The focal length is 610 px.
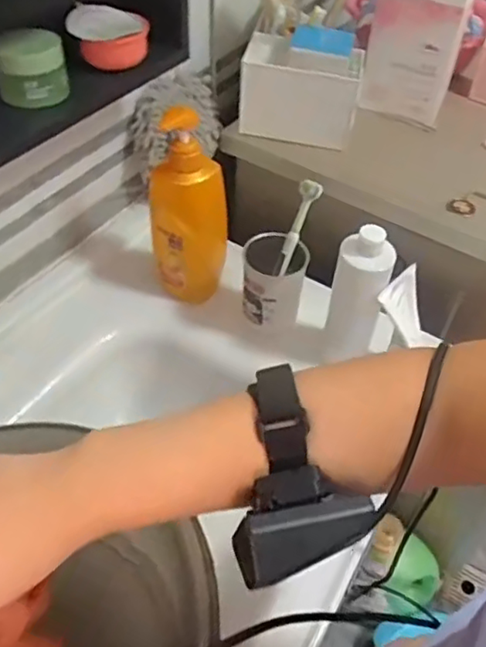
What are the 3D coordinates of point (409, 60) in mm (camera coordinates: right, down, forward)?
(237, -376, 830)

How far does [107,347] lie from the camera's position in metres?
0.783

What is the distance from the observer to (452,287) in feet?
2.679

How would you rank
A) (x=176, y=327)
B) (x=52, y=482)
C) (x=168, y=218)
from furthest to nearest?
(x=176, y=327)
(x=168, y=218)
(x=52, y=482)

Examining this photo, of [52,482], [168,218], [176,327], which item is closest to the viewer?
[52,482]

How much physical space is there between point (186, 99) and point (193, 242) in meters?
0.217

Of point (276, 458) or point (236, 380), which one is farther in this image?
point (236, 380)

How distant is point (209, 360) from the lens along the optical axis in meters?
0.793

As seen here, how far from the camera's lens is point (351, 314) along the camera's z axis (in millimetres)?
731

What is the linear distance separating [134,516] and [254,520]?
61 millimetres

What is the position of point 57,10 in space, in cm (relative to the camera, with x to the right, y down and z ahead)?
(-18.7, -31.6, 60.1)

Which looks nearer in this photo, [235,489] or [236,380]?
[235,489]

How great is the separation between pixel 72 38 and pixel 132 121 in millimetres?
211

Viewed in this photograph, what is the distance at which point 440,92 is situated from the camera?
86.1cm

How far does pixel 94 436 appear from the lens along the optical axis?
1.134 ft

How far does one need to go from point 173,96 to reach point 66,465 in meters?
0.602

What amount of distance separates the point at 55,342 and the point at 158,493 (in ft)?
1.615

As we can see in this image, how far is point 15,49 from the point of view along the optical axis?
54.6 cm

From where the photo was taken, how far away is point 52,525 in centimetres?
31.0

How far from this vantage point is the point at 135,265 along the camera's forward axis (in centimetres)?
87.5

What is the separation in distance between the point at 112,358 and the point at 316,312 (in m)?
0.290

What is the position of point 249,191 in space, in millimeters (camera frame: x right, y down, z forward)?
(11, -204, 919)

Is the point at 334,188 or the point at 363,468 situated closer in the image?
the point at 363,468
